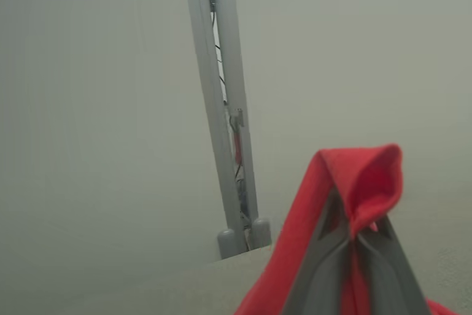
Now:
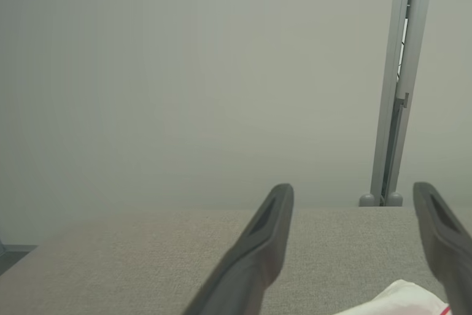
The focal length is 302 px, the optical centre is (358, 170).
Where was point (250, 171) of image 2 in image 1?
[50, 248]
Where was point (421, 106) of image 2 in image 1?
[262, 120]
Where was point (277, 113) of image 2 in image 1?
[64, 167]
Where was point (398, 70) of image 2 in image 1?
[221, 84]
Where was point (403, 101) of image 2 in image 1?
[238, 118]
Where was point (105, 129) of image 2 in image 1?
out of view
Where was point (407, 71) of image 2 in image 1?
[232, 82]
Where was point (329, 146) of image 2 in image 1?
[155, 190]
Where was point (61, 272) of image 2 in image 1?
out of view
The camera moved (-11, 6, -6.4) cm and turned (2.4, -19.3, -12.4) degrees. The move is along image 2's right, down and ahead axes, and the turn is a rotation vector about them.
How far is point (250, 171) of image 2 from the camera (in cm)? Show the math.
Same point in image 1: (50, 248)
Lens distortion: too large to triangulate
Depth ~ 72.3 cm
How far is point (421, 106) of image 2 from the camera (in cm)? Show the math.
Same point in image 1: (262, 120)
Lens distortion: small
Without the rotation = (262, 120) rotated by (-2.4, 19.3, 12.4) degrees = (377, 127)
Shift in x = 377 - 421 = -44 px
Pixels from centre = 377 - 358 = 19 px
Depth = (focal length * move right - pixels from centre * move ahead) / shift = (302 * (-11) - 19 * (-6.4)) / (-44) = (-3322 - (-121.6)) / (-44) = -3200.4 / (-44) = 72.7 cm
